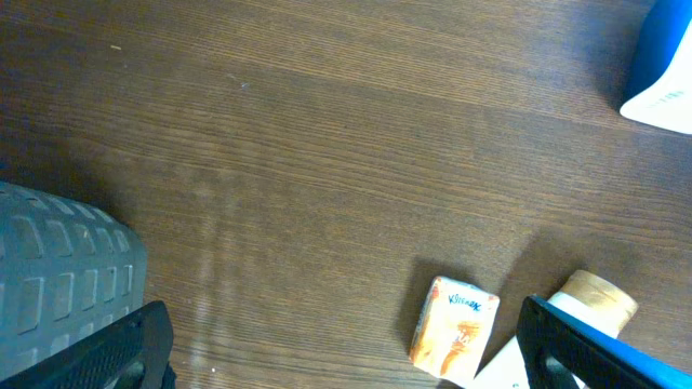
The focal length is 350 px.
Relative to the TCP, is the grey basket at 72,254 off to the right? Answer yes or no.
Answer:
No.
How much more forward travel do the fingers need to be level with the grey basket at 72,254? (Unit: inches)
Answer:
3.9 inches.
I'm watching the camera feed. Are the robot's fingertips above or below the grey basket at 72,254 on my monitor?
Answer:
Below.
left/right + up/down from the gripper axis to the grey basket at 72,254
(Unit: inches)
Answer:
6.4 inches left, 2.0 inches down.
